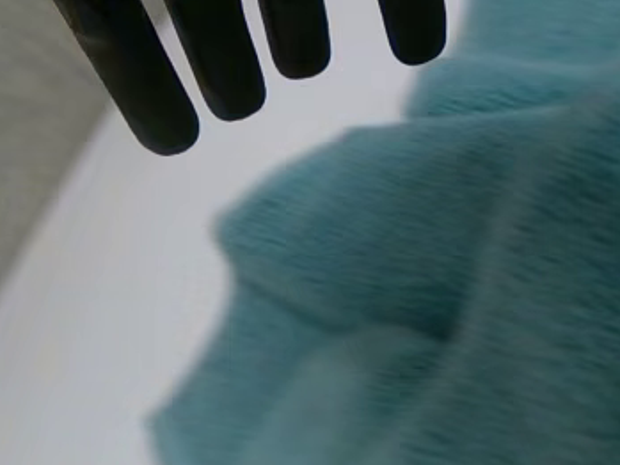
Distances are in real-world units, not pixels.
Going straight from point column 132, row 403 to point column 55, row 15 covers 0.379 m.
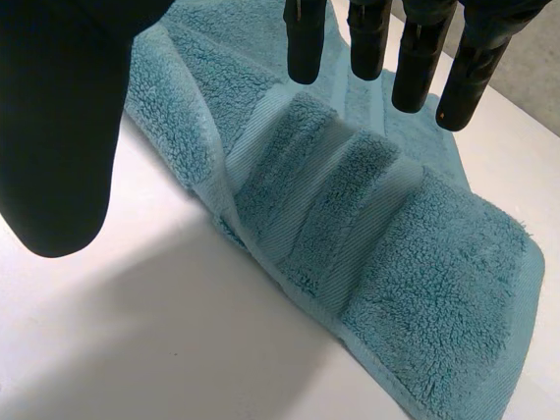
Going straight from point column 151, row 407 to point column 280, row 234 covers 0.089 m.
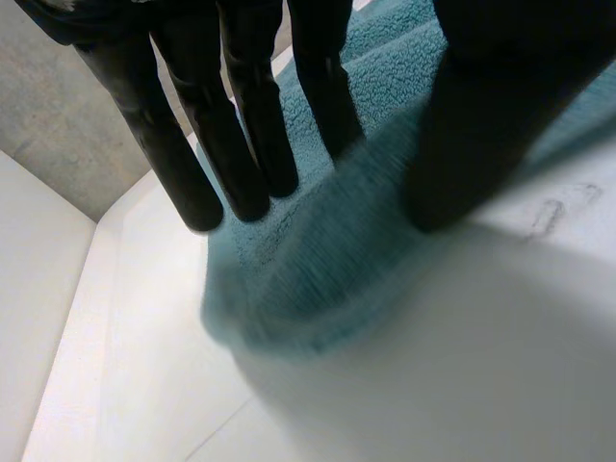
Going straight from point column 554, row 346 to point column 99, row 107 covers 0.620 m.
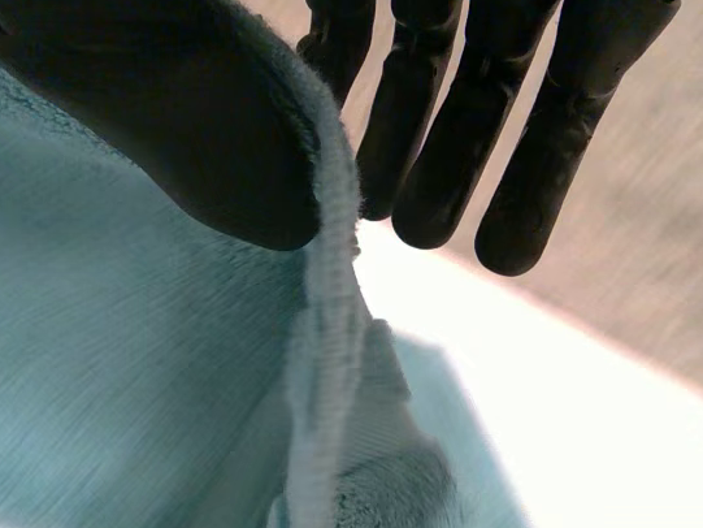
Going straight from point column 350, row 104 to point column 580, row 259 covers 0.344 m.
